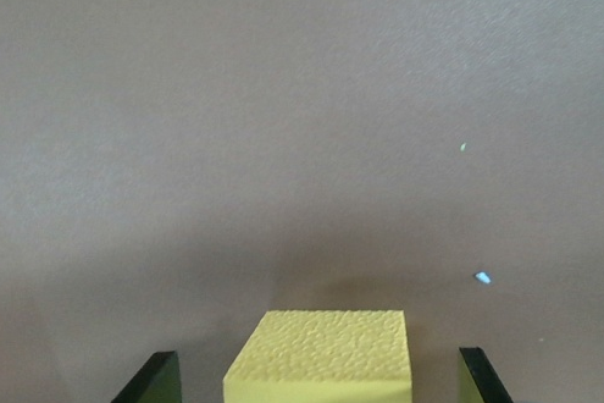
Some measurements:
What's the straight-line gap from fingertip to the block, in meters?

0.017 meters

